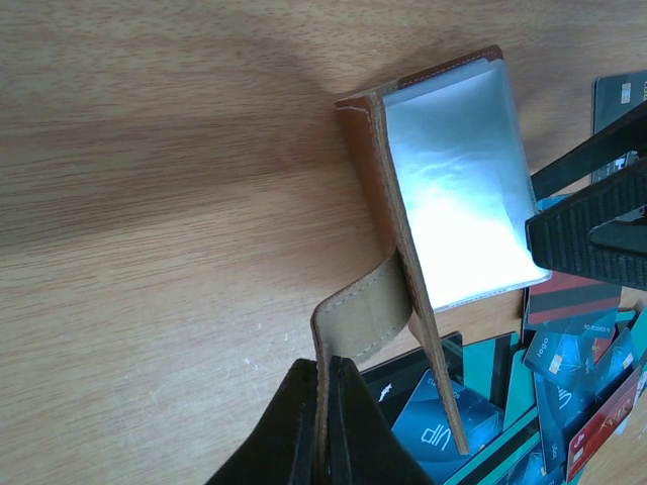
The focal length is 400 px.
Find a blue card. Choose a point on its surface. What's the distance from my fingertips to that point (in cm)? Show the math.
Where the fingertips would meet: pixel (322, 379), depth ≈ 9.5 cm
Blue card: pixel (560, 358), depth ≈ 23.6 cm
Forward = object depth - fingertip depth = 23.6 - 9.5 = 14.1 cm
Right of the fingertips ≈ 14.4 cm
Down from the fingertips ≈ 3.8 cm
Total distance = √(forward² + right² + down²) = √(14.1² + 14.4² + 3.8²) = 20.5 cm
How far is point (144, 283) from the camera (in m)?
0.133
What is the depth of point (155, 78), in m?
0.123
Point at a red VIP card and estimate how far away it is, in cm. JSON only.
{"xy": [608, 418], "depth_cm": 27.4}
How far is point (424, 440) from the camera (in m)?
0.205
